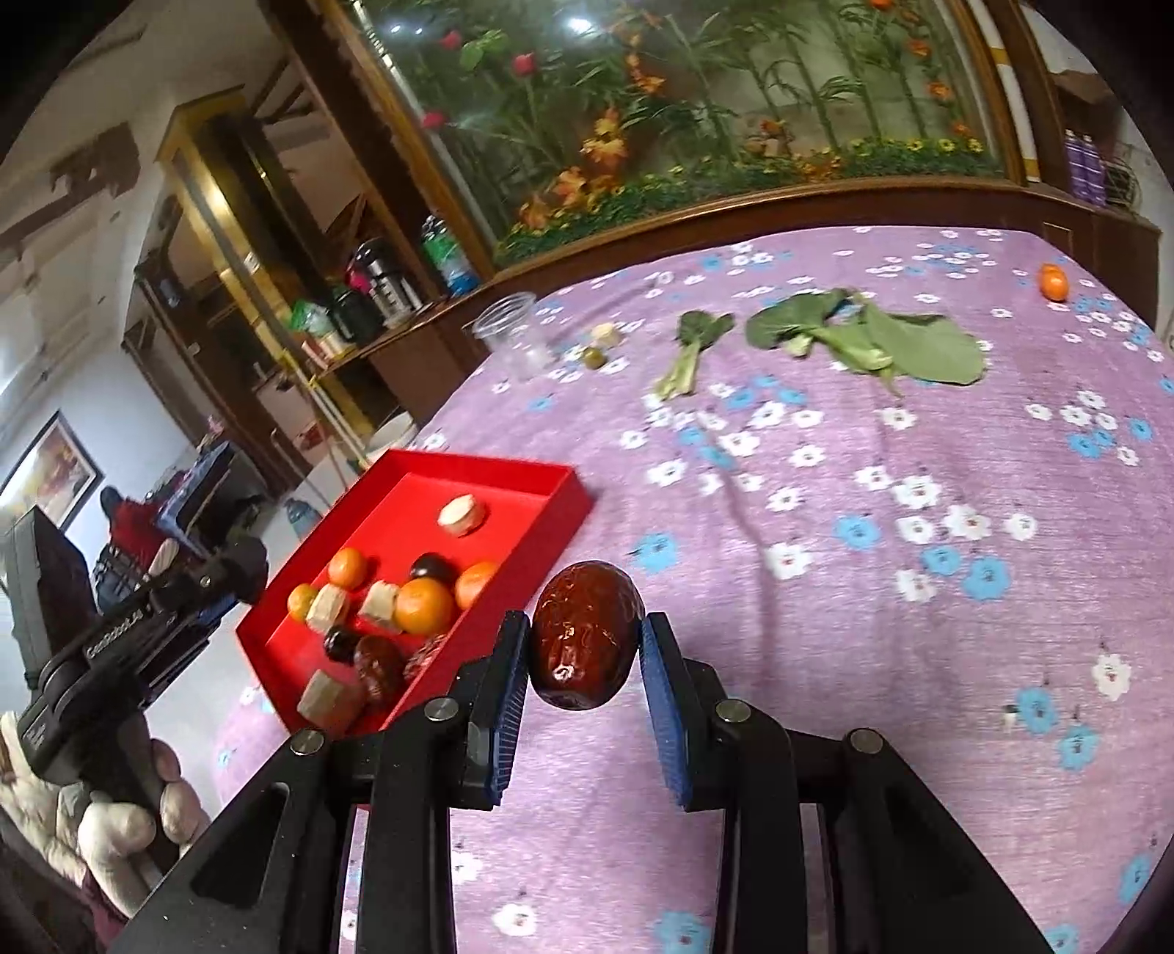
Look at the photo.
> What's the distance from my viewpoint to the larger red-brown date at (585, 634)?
It's roughly 4.3 inches from the lens.
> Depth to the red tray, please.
12.6 inches from the camera.
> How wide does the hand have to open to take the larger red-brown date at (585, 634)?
Something like 1.1 inches.
